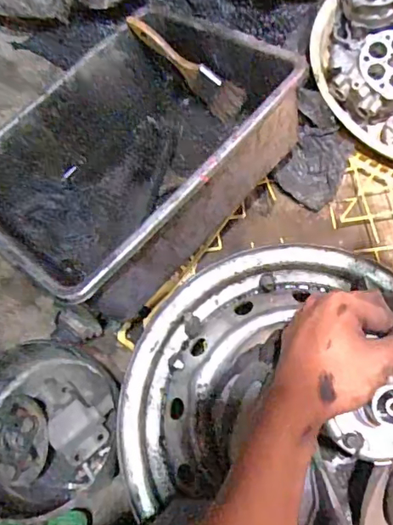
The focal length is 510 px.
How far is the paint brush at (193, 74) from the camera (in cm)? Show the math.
Edges: (126, 20), (245, 101)
Real size parallel to the image plane ≈ 20.4 cm
Size in the image = √((245 − 126)² + (101 − 20)²) = 144 px
Depth = focal length × real size ÷ size in the image = 510 × 20.4 ÷ 144 = 72.2 cm
